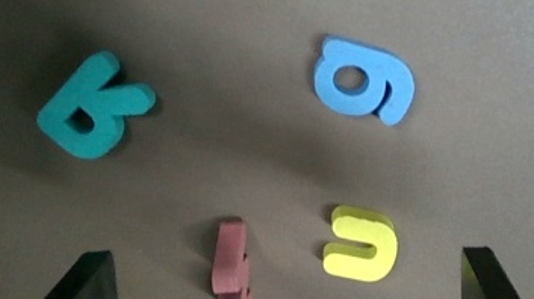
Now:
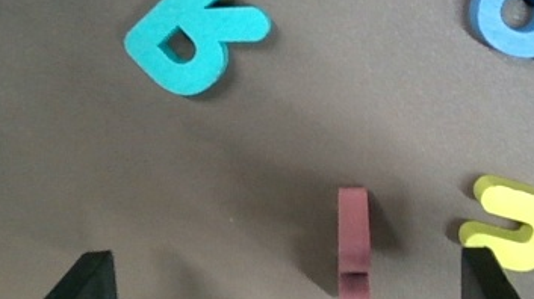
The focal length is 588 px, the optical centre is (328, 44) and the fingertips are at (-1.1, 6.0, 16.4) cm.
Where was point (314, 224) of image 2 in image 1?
[202, 252]
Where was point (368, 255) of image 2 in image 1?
[246, 276]
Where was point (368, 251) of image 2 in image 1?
[246, 272]
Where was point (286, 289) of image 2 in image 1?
out of view
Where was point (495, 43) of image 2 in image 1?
[330, 105]
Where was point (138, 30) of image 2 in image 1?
[47, 110]
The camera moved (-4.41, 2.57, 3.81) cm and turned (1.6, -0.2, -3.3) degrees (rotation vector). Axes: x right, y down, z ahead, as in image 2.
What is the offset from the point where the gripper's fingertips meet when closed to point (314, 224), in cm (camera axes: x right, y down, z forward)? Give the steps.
Match in image 1: (202, 252)
Lens distortion: small
Without the rotation = (202, 252) rotated by (-1.6, 0.2, 3.3) degrees = (191, 263)
Disparity in x = 191 - 314 = -123 px
Pixels from centre = 191 - 328 = -137 px
Depth = (focal length * move right - pixels from centre * move ahead) / disparity = (588 * (-4.41) - (-137) * 3.81) / (-123) = (-2593.08 - (-521.97)) / (-123) = -2071.11 / (-123) = 16.8 cm
Right of the camera = (x - centre x) * depth / focal length = (314 - 328) * 16.8 / 588 = -0.4 cm
Down from the camera = (y - centre y) * depth / focal length = (224 - 44) * 16.8 / 588 = 5.1 cm
Offset = (right, down, depth) - fingertips = (-0.4, 5.1, 16.8) - (-1.1, 6.0, 16.4) = (0.7, -0.9, 0.4) cm
Between the fingers? maybe
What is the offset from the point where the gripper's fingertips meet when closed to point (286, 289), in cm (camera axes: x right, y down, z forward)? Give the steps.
Match in image 1: out of view, so can't triangulate
Depth by eye ≈ 17.2 cm
Right of the camera = (x - centre x) * depth / focal length = (286 - 328) * 17.2 / 588 = -1.2 cm
Down from the camera = (y - centre y) * depth / focal length = (289 - 44) * 17.2 / 588 = 7.2 cm
Offset = (right, down, depth) - fingertips = (-1.2, 7.2, 17.2) - (-1.1, 6.0, 16.4) = (-0.1, 1.2, 0.8) cm
Between the fingers? maybe
